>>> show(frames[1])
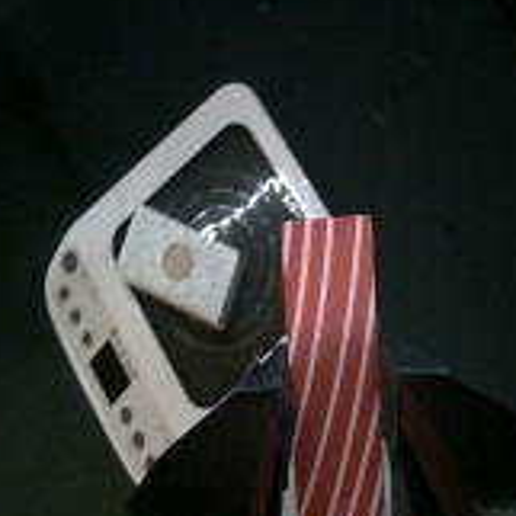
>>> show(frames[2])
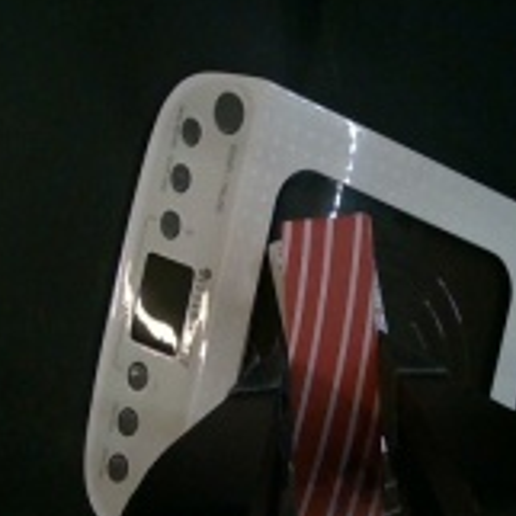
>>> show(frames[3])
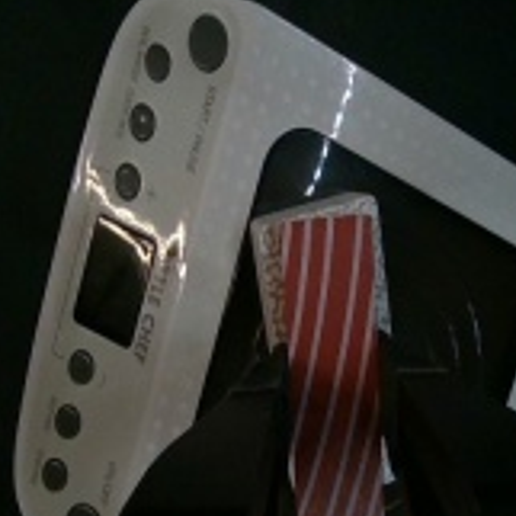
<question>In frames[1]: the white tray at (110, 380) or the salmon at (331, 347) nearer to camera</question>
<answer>the salmon</answer>
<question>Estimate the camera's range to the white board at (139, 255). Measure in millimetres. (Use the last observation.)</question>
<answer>approximately 164 mm</answer>
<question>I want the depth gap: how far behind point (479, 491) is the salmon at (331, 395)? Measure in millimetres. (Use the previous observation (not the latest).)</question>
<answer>approximately 55 mm</answer>
